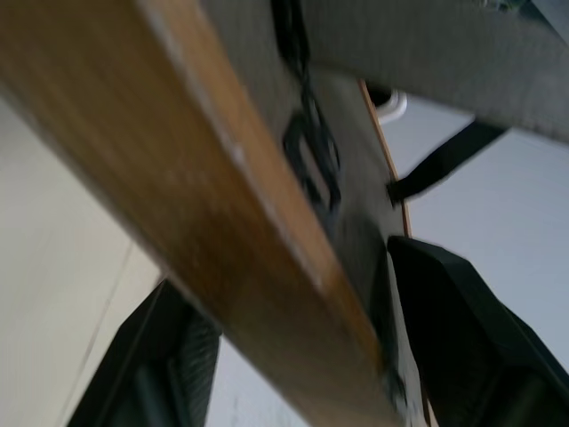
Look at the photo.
The image puts pixel (364, 217) at a depth of 97 mm.
The image puts pixel (201, 106) at a depth of 47 mm.
From where the picture was taken, pixel (364, 358) is about 64 mm away.
